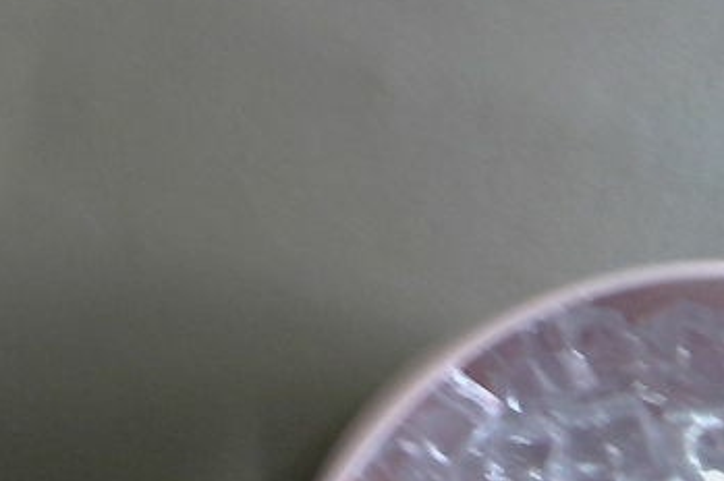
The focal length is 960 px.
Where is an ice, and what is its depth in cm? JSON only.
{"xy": [615, 444], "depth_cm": 25.3}
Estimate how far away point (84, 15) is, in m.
0.31
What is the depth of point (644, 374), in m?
0.26
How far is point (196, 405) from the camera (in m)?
0.30
